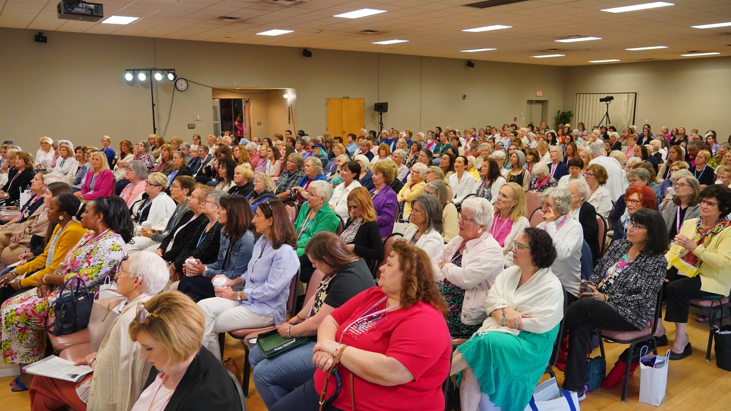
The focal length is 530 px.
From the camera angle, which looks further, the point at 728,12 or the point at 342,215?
the point at 728,12

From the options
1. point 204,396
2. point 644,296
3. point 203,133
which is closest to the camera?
point 204,396

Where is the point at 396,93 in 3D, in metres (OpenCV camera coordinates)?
(1.04, -3.77, 17.89)

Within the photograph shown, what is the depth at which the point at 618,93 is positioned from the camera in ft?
69.6

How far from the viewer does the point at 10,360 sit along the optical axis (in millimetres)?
3512

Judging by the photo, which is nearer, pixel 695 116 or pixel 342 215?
pixel 342 215

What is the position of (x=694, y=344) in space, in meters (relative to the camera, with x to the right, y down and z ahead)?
(2.53, 1.07, 4.10)

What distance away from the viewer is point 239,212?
369 cm

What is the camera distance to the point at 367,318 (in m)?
2.27

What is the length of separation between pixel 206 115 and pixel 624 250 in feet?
41.6

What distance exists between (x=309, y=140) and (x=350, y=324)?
28.5 feet

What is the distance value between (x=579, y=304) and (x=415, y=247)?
1.49 metres

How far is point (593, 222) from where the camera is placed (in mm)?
4427

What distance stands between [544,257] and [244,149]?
6.57 metres

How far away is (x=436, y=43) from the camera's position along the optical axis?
1342 centimetres

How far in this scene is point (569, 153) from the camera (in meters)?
8.06

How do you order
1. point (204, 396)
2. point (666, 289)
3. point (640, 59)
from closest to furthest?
point (204, 396)
point (666, 289)
point (640, 59)

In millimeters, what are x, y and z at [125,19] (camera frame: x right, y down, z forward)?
(-4364, -3381, 9696)

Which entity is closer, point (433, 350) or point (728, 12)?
point (433, 350)

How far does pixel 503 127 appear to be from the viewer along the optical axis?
52.0ft

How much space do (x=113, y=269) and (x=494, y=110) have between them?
744 inches

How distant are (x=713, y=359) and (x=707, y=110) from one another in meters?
18.3

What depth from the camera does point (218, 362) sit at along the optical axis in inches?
75.5
